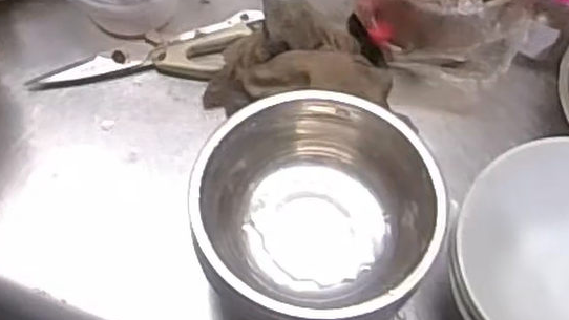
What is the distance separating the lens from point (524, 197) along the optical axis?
19.97 inches

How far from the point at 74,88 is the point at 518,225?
35.0 centimetres

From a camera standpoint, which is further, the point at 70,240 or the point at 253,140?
the point at 70,240

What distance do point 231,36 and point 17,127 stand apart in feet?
0.61

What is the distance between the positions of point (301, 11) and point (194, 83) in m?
0.10

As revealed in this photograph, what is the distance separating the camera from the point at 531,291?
50.6cm

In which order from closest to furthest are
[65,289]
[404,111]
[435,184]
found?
1. [435,184]
2. [65,289]
3. [404,111]

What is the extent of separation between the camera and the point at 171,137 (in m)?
0.59

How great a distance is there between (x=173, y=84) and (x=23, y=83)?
0.402 ft

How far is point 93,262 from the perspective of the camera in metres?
0.54

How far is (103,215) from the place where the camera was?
557 millimetres

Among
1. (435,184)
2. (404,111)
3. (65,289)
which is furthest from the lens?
(404,111)

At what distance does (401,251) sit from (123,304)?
195mm

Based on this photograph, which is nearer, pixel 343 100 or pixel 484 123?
pixel 343 100

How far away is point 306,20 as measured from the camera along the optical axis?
604 mm

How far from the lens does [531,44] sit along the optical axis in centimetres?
62.9

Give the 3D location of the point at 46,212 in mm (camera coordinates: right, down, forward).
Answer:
(-177, 39, 557)

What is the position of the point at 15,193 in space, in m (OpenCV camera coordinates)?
(-0.203, 0.025, 0.562)

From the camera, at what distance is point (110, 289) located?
532mm

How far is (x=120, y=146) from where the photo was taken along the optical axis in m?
0.58

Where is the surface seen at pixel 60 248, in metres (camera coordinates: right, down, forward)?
(-0.162, 0.064, 0.543)

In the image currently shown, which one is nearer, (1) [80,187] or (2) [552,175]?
(2) [552,175]

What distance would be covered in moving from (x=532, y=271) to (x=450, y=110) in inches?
6.37
